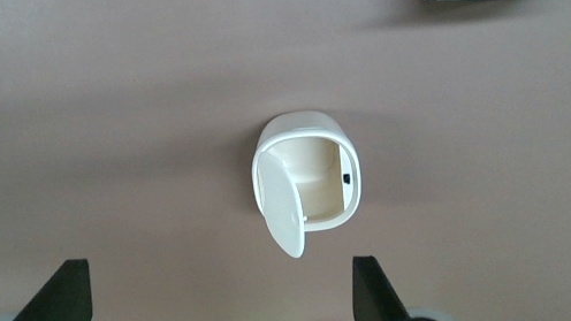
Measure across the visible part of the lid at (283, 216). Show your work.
Actual size ≈ 12.0 cm
Edge pixels: (271, 154), (291, 256)
Size in the image = sqrt((291 - 271)^2 + (256 - 154)^2) = 104 px
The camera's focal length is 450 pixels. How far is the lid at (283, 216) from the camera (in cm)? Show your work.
Depth = focal length * actual size / size in the image = 450 * 12.0 / 104 = 51.9 cm
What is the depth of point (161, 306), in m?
0.758
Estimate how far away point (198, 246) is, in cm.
73.0
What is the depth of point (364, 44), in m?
0.642
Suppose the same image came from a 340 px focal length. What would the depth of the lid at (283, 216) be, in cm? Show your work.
Depth = focal length * actual size / size in the image = 340 * 12.0 / 104 = 39.2 cm
